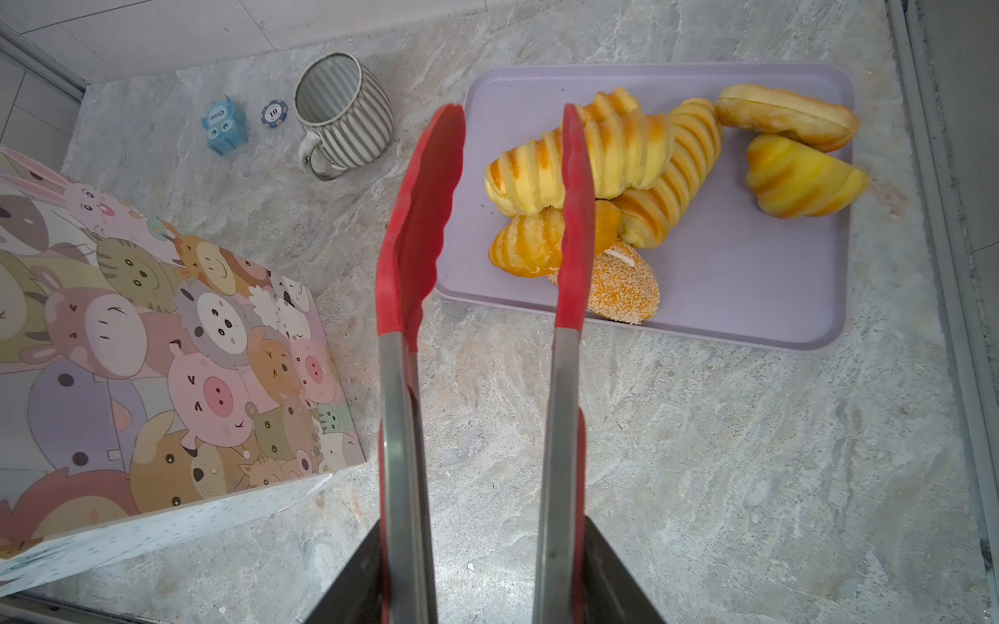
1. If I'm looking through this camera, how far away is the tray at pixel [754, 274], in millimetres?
322 millimetres
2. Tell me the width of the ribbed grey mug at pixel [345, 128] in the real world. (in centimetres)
9.9 centimetres
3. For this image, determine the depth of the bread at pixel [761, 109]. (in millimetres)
274 millimetres
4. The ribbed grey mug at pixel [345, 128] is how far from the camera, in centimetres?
37.2 centimetres
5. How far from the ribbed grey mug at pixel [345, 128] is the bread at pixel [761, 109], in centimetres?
37.9 centimetres
